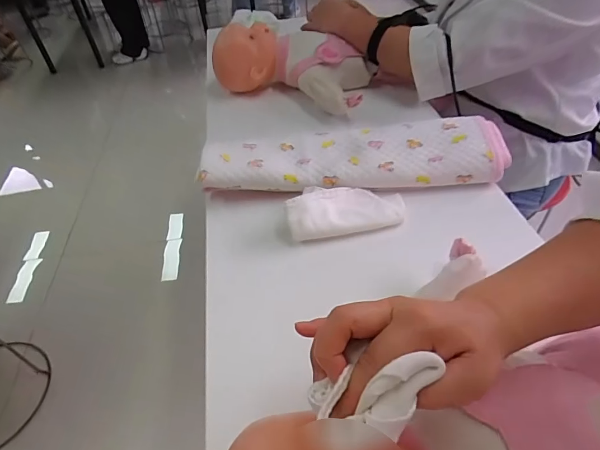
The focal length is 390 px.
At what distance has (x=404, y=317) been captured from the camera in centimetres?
22.0

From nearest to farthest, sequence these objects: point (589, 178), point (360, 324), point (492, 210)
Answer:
point (360, 324), point (589, 178), point (492, 210)

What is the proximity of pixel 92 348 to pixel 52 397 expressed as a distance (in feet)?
0.56

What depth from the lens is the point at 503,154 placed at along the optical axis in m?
0.53

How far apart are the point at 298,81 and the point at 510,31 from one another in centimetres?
34.1

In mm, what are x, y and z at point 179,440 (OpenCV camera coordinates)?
(-377, 671, 1211)

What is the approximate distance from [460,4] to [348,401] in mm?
755

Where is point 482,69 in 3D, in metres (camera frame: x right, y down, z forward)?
(0.289, -0.246, 0.636)

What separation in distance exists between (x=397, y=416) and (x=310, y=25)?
29.76 inches

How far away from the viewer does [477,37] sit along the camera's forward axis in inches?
24.18

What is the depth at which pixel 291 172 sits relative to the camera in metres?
0.53

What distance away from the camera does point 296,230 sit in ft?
1.57

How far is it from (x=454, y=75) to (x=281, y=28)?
1.548ft

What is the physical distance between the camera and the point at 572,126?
30.26 inches

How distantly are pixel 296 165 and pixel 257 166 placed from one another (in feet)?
0.17

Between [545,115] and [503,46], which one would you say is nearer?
[503,46]

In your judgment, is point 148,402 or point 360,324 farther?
point 148,402

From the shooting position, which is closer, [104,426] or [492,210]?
[492,210]

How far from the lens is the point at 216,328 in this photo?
16.87 inches

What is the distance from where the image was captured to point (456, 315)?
9.14 inches

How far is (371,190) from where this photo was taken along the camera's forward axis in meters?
0.54

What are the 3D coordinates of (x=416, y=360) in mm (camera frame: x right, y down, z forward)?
(60, 70, 205)

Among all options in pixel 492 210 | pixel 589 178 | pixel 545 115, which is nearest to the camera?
pixel 589 178
